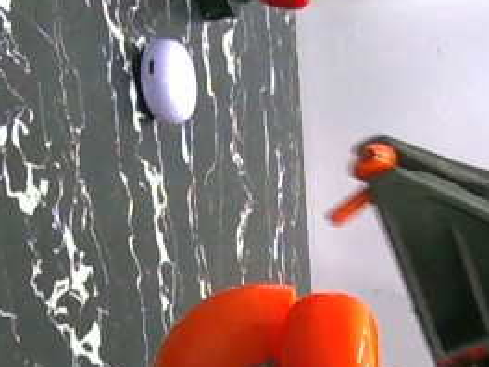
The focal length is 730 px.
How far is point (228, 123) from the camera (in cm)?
56.9
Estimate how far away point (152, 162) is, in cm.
43.2
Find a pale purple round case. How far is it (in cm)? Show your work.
Pixel: (167, 82)
Opposite edges: (167, 37), (167, 123)
Size in pixels = 123 - 37 = 86 px
Actual size ≈ 4.8 cm
Distance = focal length × actual size / size in pixels = 730 × 4.8 / 86 = 40.7 cm
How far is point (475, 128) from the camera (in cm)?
81.5
